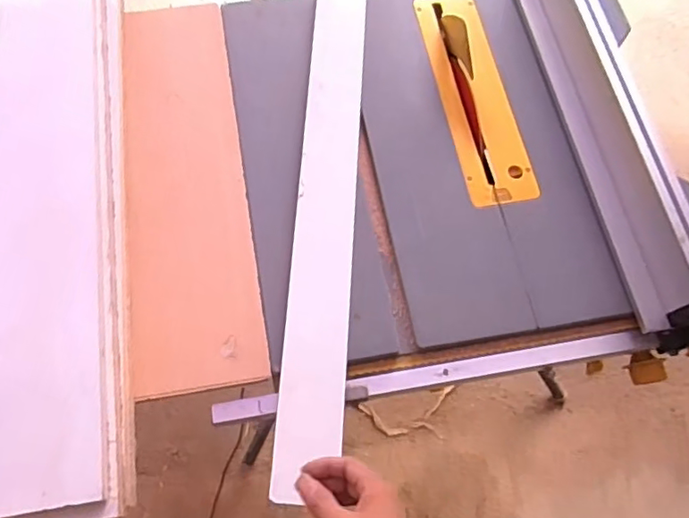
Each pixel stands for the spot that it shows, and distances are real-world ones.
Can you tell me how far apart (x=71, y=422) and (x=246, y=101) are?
1.507 feet

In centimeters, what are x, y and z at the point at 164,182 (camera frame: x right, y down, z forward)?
(-23.2, -9.8, 72.4)

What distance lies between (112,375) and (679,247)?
0.645m

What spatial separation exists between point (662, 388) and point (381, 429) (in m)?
0.731

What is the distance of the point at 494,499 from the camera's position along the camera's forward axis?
4.489ft

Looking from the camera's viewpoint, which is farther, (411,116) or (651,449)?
(651,449)

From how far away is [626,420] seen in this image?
4.812ft

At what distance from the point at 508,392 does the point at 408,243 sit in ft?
3.070

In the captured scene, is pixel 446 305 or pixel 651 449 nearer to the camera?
pixel 446 305

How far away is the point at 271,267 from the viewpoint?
2.291 ft

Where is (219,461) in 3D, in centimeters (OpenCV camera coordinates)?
(-30.0, 48.3, 135.4)

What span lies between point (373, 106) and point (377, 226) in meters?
0.171

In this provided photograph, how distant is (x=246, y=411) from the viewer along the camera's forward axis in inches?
25.86

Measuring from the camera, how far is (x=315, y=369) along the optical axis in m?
0.647

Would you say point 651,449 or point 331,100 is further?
point 651,449

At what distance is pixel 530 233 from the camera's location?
742 millimetres

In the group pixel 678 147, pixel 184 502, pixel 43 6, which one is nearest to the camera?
pixel 43 6

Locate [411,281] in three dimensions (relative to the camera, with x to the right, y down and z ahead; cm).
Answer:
(8.4, 2.8, 71.8)

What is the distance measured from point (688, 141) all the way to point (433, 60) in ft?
4.734

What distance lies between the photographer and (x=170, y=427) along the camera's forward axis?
4.687ft

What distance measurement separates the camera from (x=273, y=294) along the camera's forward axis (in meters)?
0.688

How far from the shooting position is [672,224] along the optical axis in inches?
26.32

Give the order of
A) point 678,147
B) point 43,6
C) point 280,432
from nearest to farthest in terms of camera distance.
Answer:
point 280,432
point 43,6
point 678,147
